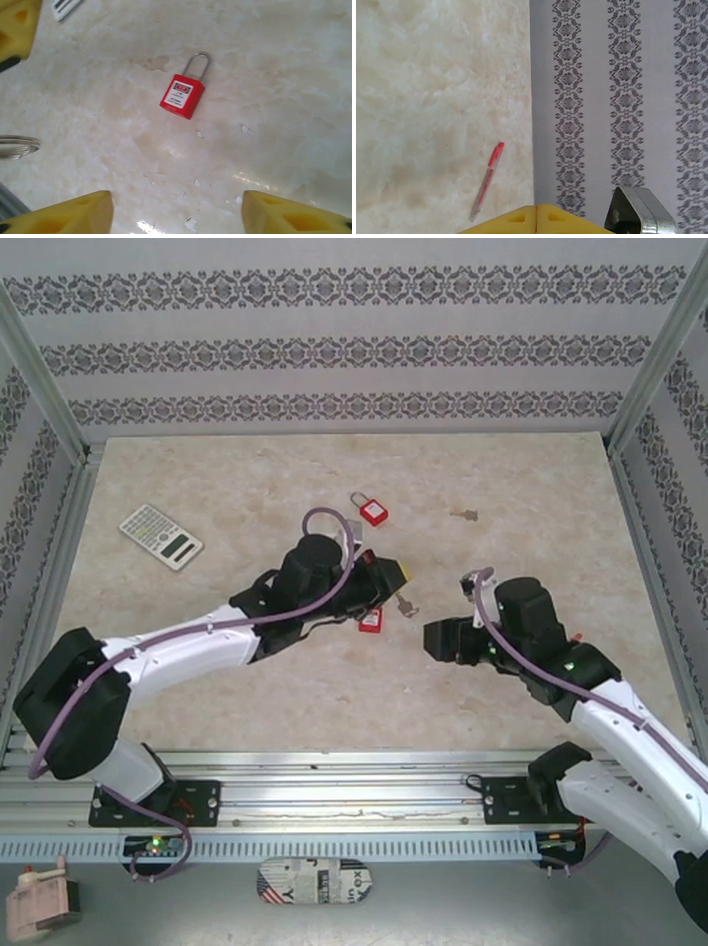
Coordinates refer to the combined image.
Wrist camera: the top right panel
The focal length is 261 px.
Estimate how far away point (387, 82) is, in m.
0.266
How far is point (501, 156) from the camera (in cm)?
47.3
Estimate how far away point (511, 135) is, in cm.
51.3
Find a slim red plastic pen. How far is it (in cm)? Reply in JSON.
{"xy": [487, 180], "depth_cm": 42.4}
